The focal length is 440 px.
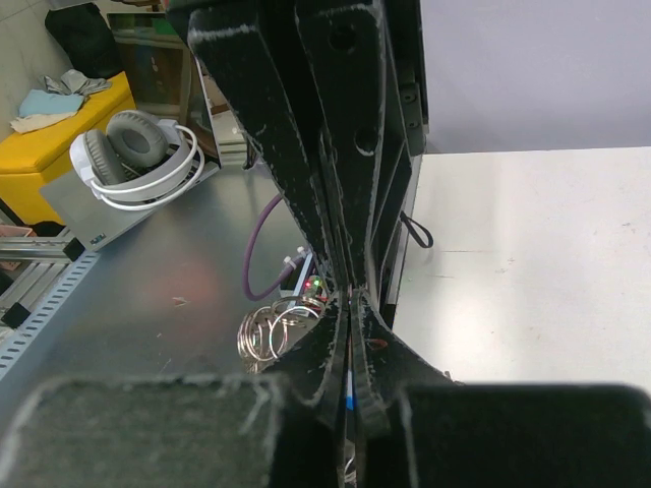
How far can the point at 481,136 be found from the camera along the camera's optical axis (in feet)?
2.30

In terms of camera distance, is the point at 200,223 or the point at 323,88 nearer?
the point at 323,88

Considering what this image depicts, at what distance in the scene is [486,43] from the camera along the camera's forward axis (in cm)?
60.0

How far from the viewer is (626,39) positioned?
548 millimetres

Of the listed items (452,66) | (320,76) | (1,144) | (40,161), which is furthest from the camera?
(1,144)

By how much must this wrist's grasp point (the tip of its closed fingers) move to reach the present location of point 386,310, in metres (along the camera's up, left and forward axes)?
(-0.055, -0.059, 0.336)

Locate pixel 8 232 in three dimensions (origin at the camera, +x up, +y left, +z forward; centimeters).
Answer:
(5.9, 161.0, 233.2)

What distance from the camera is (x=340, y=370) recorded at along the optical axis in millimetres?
83

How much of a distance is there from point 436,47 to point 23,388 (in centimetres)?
69.1

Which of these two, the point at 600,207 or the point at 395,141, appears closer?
the point at 395,141

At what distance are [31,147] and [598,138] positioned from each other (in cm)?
238.6

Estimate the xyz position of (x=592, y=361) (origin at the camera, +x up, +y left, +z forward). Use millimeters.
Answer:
(-108, -246, 385)

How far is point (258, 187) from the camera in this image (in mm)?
717

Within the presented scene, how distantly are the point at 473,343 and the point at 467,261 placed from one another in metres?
0.11

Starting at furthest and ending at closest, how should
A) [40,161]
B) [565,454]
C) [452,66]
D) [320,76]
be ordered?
[40,161] > [452,66] > [320,76] > [565,454]

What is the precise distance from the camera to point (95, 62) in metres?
2.54

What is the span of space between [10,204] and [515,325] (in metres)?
2.56

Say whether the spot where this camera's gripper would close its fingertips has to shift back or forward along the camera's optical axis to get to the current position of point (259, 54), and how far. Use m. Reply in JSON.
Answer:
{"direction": "back", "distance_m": 0.029}

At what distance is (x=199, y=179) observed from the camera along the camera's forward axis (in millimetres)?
745

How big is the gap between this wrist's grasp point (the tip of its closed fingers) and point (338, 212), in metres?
0.03

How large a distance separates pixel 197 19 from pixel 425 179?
0.55 m

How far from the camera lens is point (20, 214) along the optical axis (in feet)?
7.57

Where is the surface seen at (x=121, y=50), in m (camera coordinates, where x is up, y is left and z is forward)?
(0.376, 0.394, 0.876)

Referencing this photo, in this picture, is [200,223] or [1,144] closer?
[200,223]

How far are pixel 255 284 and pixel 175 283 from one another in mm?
118

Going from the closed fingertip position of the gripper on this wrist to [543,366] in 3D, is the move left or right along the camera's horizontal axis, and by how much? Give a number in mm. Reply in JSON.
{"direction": "right", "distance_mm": 194}

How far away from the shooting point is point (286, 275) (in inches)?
22.10
